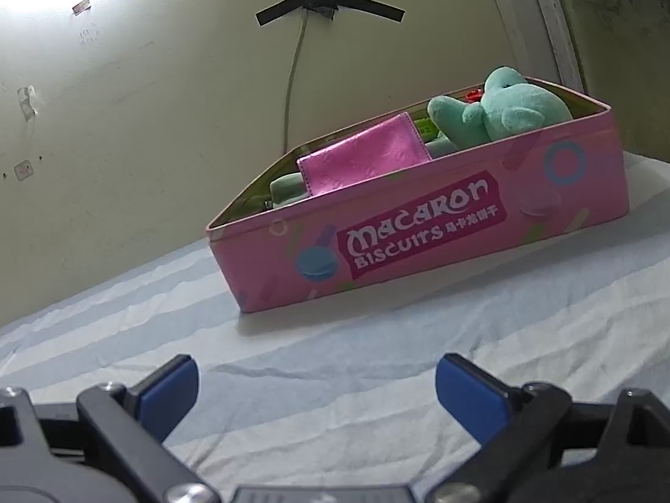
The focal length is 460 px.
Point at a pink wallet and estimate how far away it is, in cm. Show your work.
Position in the image: (364, 157)
Opposite edges: (303, 178), (418, 136)
Span in pixels = √((418 − 303)² + (178 − 136)²) = 122 px
Physical span ≈ 9.8 cm
Distance = focal length × physical span ÷ span in pixels = 460 × 9.8 ÷ 122 = 37.0 cm
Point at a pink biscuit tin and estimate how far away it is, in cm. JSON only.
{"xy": [421, 233], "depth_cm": 29.4}
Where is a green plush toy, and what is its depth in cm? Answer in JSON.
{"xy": [500, 106], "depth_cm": 30.0}
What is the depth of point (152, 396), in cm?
10.4
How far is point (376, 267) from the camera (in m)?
0.310
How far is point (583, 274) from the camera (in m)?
0.236
